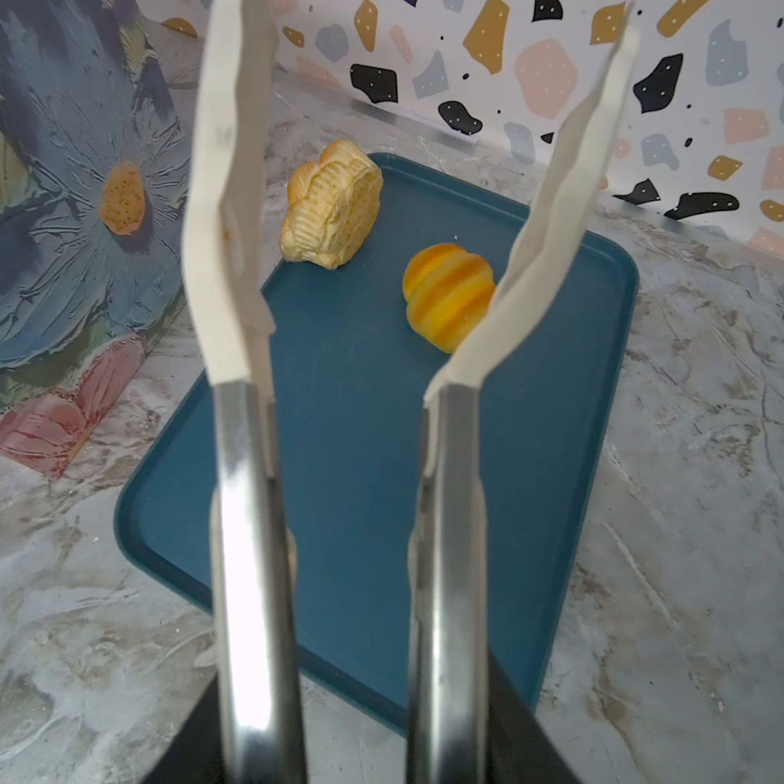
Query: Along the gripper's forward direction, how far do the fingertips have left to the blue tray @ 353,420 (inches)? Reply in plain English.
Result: Along where the gripper points, the separation between its tips and the blue tray @ 353,420 is 8.0 inches.
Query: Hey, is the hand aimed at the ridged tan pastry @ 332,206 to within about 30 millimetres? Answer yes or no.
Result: no
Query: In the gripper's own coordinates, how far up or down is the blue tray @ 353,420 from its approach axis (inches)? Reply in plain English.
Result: For the arm to point straight at the blue tray @ 353,420, its up/down shift in the gripper frame is 2.7 inches down.
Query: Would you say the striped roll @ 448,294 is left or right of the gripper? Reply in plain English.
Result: Measured against the claw, the striped roll @ 448,294 lies right.
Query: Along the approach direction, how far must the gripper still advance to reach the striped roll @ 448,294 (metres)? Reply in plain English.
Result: Counting only the direction the gripper points, the striped roll @ 448,294 is ahead of the jaw tips by 0.231 metres.
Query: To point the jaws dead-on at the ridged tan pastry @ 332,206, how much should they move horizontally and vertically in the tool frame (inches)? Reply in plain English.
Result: To line the gripper up with the ridged tan pastry @ 332,206 in its own frame, it should move 0.6 inches left and 2.2 inches up.
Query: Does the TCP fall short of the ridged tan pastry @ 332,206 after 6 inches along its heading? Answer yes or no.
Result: yes
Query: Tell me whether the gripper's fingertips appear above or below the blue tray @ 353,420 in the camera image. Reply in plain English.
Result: In the camera image, the gripper's fingertips are below the blue tray @ 353,420.
